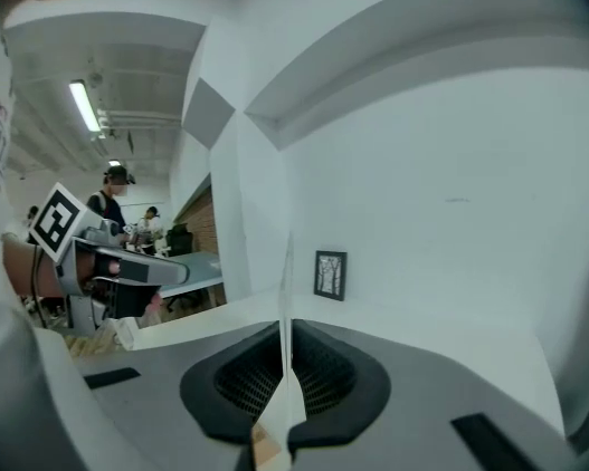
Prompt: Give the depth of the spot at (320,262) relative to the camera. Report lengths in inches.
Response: Looks like 22.1 inches.

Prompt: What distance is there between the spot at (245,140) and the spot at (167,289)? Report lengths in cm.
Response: approx 86.3 centimeters

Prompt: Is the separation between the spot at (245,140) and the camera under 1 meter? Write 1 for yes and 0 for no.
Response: 1

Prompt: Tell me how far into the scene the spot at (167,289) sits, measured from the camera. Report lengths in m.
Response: The depth is 0.778 meters.

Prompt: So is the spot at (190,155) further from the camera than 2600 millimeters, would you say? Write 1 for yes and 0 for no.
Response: 0

